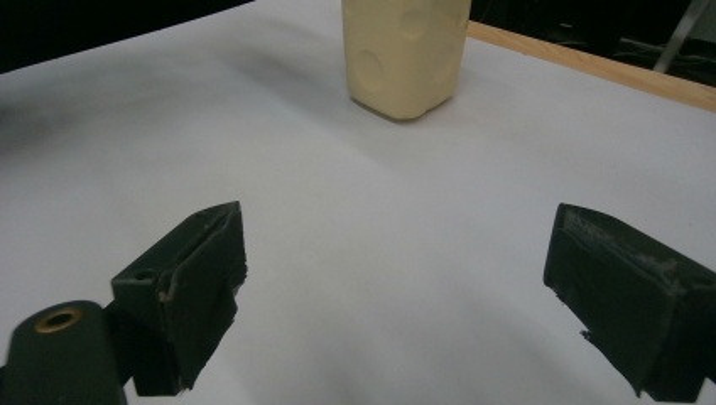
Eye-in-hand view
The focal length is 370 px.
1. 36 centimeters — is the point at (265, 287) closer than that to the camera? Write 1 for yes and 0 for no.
1
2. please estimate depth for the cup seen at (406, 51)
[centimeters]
The cup seen at (406, 51) sits about 26.7 centimeters away.
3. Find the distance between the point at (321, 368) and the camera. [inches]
Looks like 6.9 inches.
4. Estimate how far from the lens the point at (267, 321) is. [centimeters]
Somewhere near 19.3 centimeters.
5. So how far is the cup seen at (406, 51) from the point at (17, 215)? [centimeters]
Approximately 29.9 centimeters.
